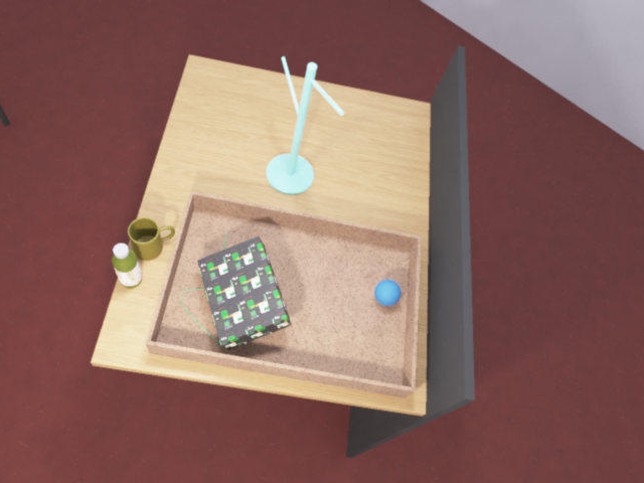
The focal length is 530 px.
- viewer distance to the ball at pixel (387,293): 4 feet.
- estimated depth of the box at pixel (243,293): 4 feet.
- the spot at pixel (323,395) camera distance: 4 feet.
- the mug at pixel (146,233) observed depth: 4 feet.
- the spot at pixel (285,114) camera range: 5 feet.
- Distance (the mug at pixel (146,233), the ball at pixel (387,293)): 2 feet.
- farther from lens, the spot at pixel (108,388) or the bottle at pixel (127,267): The spot at pixel (108,388).
